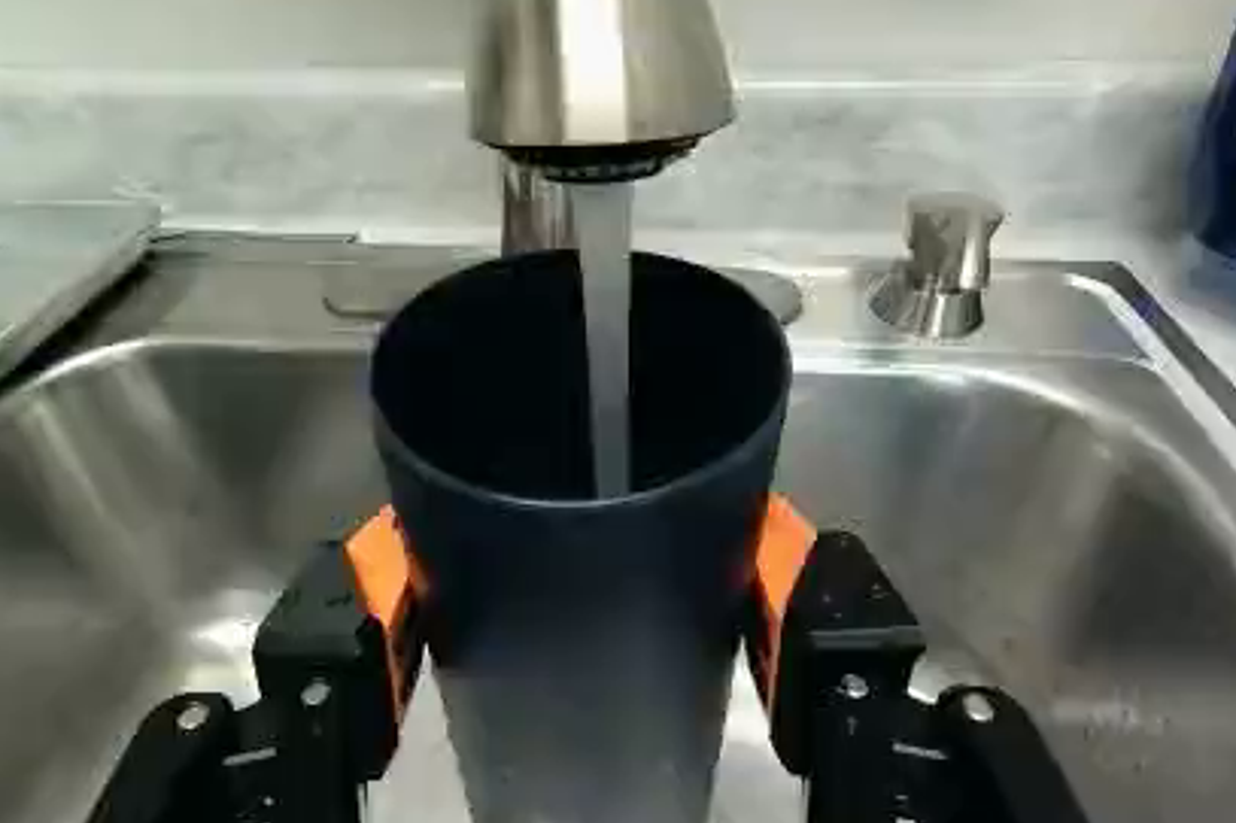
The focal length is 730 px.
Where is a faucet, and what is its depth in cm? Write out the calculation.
Location: (930, 293)
Edges: (921, 334), (950, 191)
Apparent span = √((950 − 921)² + (334 − 191)²) = 146 px
Real span ≈ 7.1 cm
Depth = focal length × real span ÷ apparent span = 730 × 7.1 ÷ 146 = 35.5 cm
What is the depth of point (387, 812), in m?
0.405
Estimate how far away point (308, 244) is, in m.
0.470
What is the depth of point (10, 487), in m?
0.349
